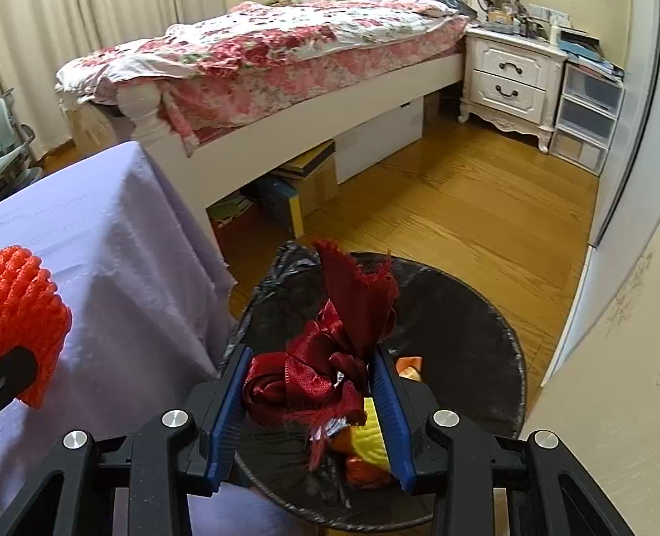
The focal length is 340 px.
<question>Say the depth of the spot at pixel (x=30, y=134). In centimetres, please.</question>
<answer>About 153.0 centimetres.</answer>
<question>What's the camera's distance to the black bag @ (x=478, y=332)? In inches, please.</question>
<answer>Estimated at 12.0 inches.</answer>
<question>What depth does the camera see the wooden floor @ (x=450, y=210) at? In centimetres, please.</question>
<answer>Depth: 115.8 centimetres.</answer>
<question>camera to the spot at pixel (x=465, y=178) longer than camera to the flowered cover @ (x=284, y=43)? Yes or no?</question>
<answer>yes</answer>
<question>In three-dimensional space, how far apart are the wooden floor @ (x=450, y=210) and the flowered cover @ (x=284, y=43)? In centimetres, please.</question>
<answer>Somewhere around 77.7 centimetres.</answer>
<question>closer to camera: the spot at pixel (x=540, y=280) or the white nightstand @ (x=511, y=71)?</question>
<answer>The spot at pixel (x=540, y=280), it seems.</answer>
